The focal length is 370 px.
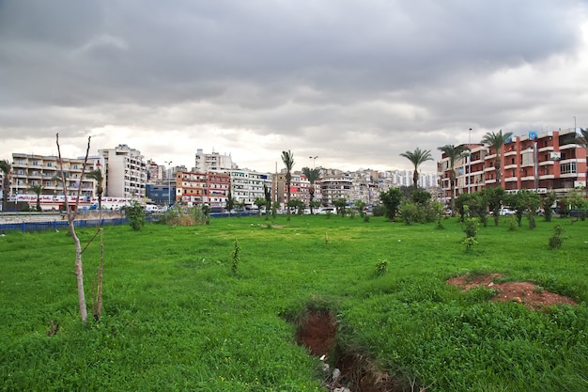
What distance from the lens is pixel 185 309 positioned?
7.27 meters

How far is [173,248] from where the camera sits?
16078 millimetres

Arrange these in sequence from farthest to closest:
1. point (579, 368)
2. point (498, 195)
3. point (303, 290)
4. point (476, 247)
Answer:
point (498, 195), point (476, 247), point (303, 290), point (579, 368)

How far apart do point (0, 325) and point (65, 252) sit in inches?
382

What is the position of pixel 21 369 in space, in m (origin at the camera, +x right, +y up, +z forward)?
(-3.56, -2.26, 4.79)

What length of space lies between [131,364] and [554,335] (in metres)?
5.93

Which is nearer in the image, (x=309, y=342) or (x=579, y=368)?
(x=579, y=368)

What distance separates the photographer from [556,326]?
17.4 ft

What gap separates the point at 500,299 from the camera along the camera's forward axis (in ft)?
21.6

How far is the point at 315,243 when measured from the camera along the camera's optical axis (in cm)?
1847

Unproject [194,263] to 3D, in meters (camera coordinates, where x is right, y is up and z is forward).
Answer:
(-3.34, -2.28, 12.37)

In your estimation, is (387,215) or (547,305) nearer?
(547,305)

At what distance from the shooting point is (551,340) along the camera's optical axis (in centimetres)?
509

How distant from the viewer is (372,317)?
264 inches

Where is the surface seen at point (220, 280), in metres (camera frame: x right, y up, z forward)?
(-1.94, -2.22, 9.66)

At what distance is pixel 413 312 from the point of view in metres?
6.61

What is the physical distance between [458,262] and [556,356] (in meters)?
7.09

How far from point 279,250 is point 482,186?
6403 centimetres

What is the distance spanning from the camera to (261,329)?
21.3ft

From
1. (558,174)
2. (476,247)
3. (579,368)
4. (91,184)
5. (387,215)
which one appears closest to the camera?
(579,368)

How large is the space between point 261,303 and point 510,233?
66.4 feet

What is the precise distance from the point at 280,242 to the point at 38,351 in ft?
46.1

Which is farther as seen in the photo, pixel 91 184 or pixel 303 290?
pixel 91 184
